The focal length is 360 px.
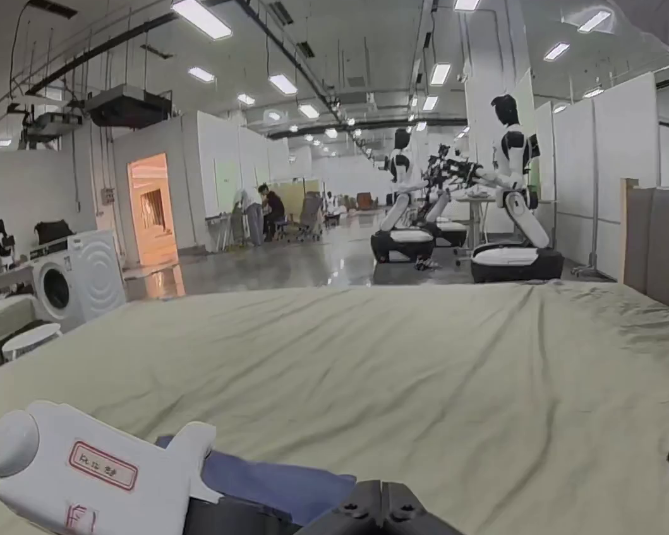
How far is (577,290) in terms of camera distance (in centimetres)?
95.6

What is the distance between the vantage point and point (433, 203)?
5.312m

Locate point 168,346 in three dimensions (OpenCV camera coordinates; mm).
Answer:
(-404, 175, 803)

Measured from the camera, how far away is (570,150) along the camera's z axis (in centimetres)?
332.6

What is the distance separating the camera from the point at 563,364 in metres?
0.513

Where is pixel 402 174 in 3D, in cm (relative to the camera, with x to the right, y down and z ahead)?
(73.7, -107.3, 397.0)

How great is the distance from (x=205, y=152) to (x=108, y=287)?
539.5 centimetres

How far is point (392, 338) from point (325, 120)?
8.630 m

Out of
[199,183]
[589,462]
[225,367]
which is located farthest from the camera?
[199,183]

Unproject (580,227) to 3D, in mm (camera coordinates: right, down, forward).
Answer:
(2563, -530, 3218)

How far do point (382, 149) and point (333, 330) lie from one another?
7963mm

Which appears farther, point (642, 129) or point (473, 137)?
point (473, 137)

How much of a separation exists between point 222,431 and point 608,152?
3.582 meters

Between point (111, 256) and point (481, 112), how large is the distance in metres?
5.852

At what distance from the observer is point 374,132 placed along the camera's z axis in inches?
320.72

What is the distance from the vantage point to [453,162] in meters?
2.427

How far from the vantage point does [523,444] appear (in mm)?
339

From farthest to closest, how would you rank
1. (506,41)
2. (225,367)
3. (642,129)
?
(506,41) → (642,129) → (225,367)

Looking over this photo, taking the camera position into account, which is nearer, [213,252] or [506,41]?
[506,41]

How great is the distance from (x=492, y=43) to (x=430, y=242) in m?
4.314

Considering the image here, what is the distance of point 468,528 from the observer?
0.793 feet

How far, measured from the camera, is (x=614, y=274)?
2593 millimetres

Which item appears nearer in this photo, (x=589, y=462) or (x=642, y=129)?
(x=589, y=462)
